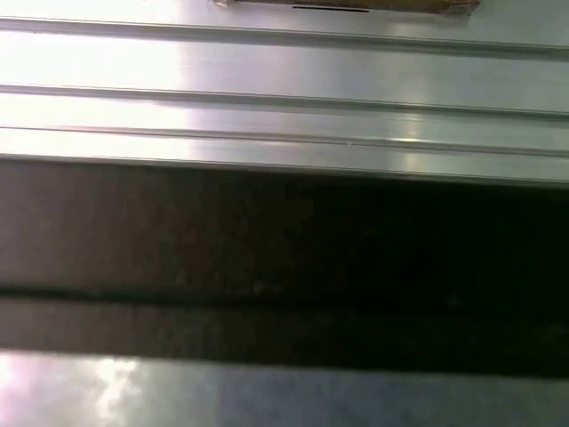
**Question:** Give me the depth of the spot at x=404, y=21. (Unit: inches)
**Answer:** In camera coordinates, the spot at x=404, y=21 has a depth of 8.0 inches.

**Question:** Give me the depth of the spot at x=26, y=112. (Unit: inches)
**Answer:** In camera coordinates, the spot at x=26, y=112 has a depth of 8.0 inches.

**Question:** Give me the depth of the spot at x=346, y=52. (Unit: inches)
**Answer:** In camera coordinates, the spot at x=346, y=52 has a depth of 8.0 inches.

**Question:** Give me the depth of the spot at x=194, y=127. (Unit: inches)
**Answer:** In camera coordinates, the spot at x=194, y=127 has a depth of 8.0 inches.

